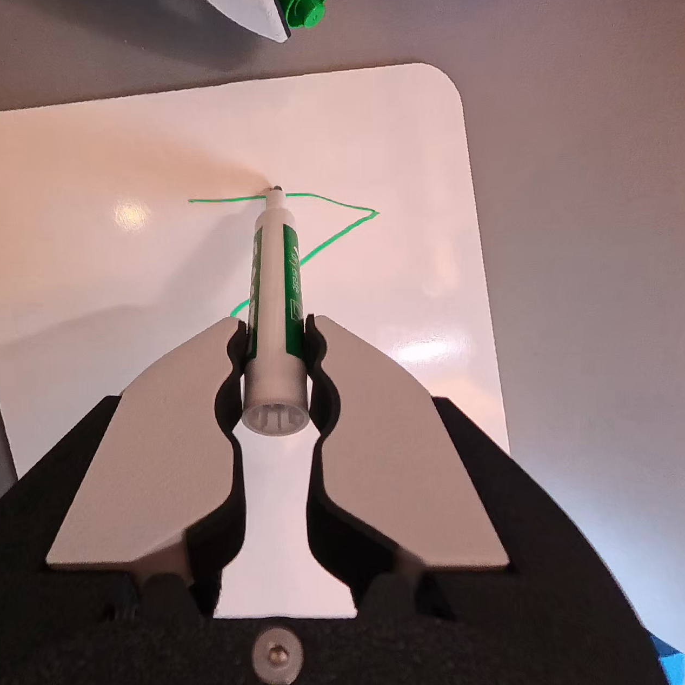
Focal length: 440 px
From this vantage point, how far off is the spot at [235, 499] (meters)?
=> 0.070 m
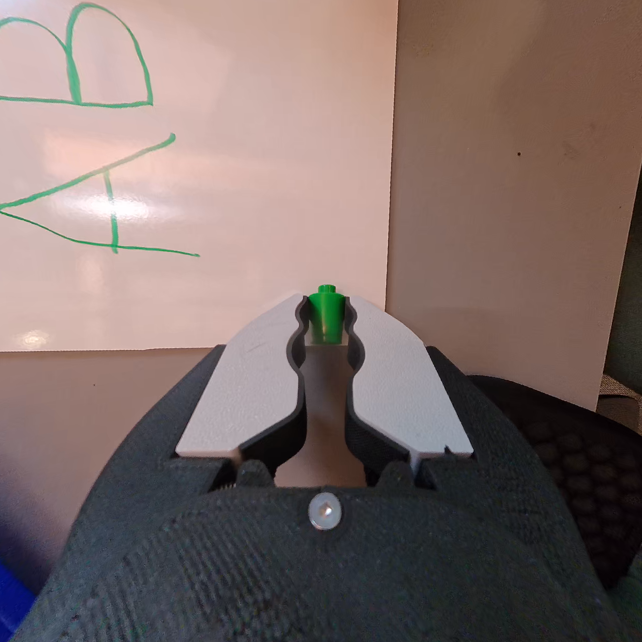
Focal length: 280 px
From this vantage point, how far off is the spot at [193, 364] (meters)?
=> 0.149 m
